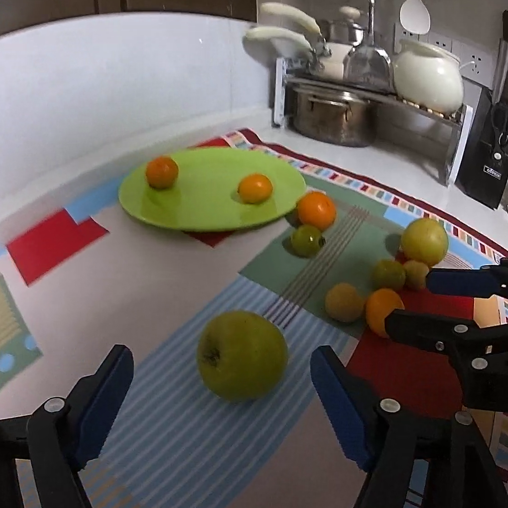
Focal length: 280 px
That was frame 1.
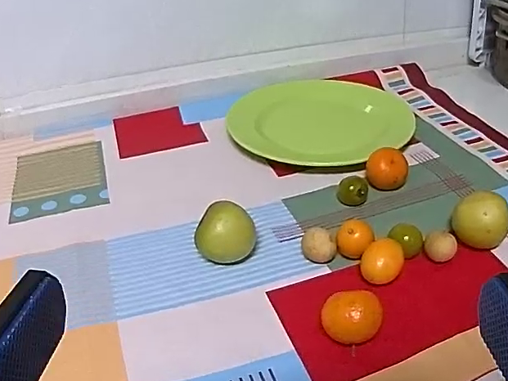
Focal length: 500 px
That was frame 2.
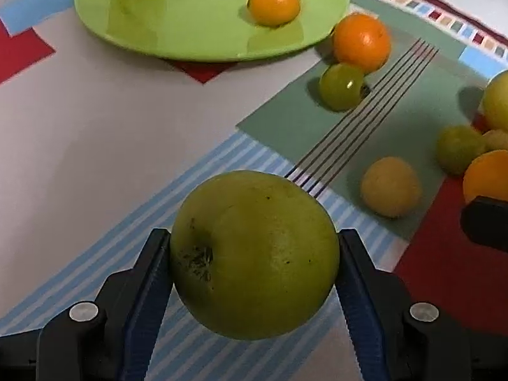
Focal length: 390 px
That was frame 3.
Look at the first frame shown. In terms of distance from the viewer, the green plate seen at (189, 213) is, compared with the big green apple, farther.
